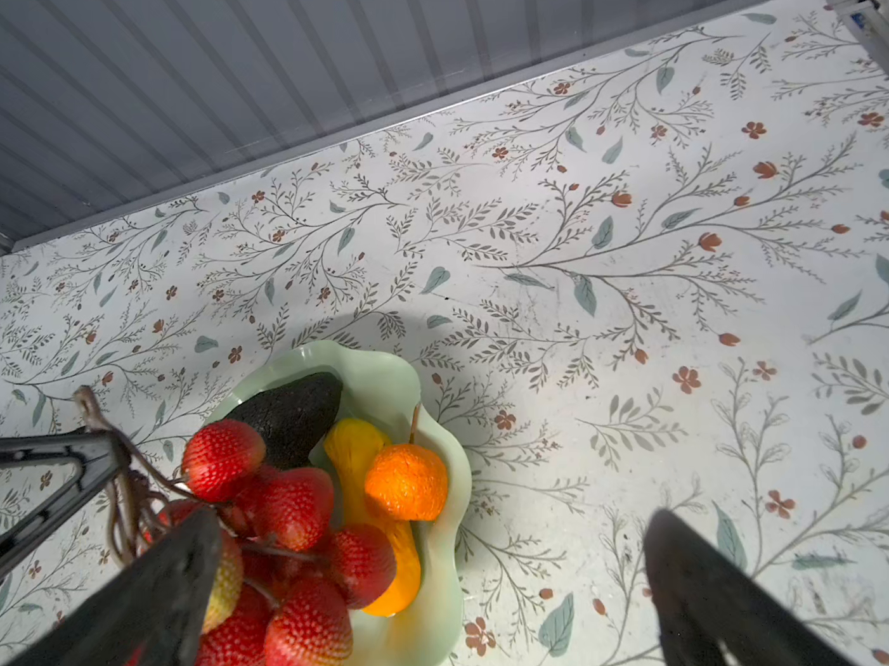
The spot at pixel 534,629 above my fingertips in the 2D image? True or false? false
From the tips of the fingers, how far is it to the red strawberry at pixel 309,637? 13.3 centimetres
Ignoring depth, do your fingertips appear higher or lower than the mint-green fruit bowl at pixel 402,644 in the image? higher
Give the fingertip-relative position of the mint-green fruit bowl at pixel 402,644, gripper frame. 1.7 centimetres left / 20.2 centimetres down / 7.6 centimetres forward
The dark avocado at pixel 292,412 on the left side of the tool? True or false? true
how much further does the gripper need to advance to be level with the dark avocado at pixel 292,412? 16.5 centimetres
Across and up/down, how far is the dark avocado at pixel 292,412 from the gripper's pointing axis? 9.4 centimetres left / 11.4 centimetres down
